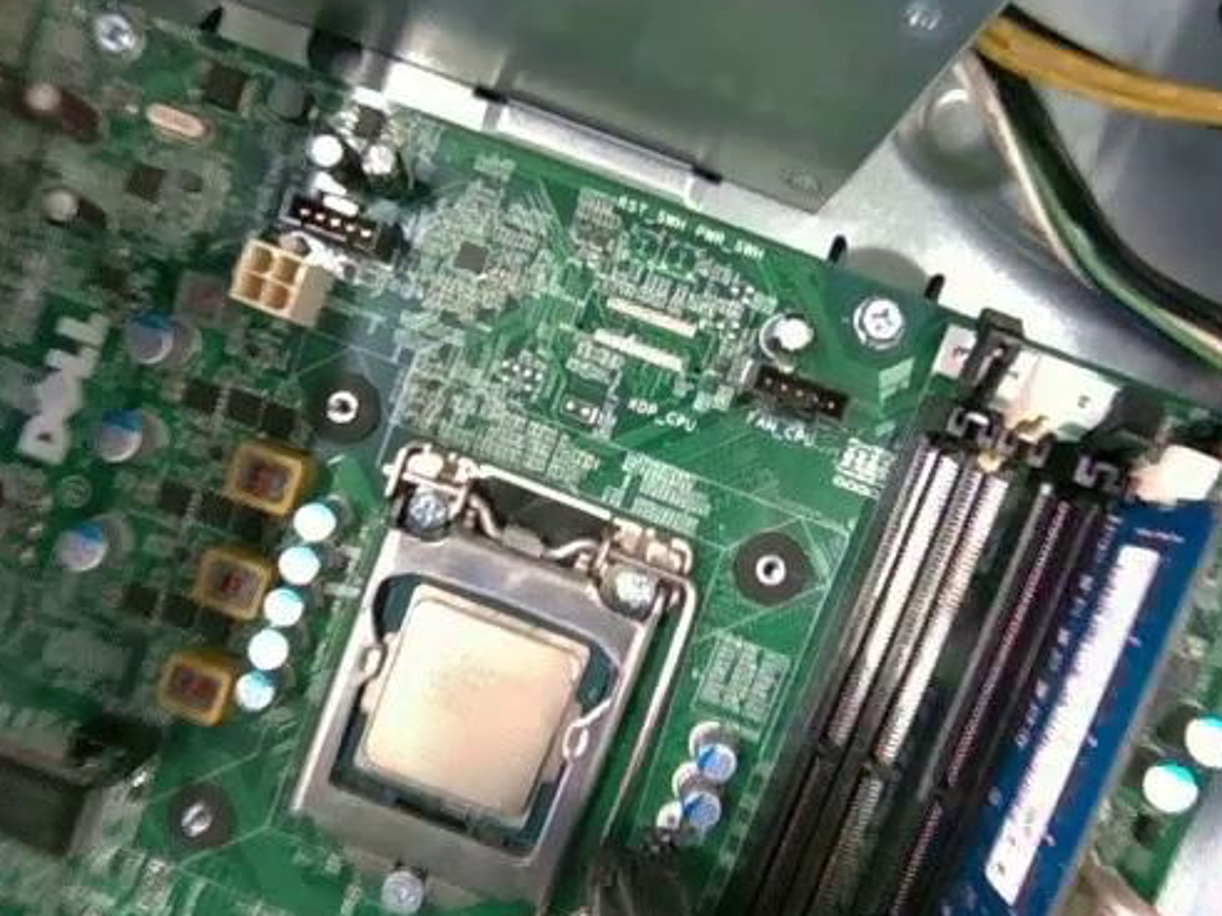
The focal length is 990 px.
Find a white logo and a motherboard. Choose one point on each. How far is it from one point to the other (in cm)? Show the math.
White logo: at (58, 394), depth ≈ 16.6 cm
Motherboard: at (416, 518), depth ≈ 16.2 cm
Difference across the image ≈ 6.5 cm
Depth difference = 16.6 − 16.2 = 0.4 cm
Distance = √(difference across the image² + depth difference²) = √(6.5² + 0.4²) = 6.5 cm
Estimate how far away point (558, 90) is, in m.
0.154
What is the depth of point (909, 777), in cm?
16.0
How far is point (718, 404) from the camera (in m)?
0.161
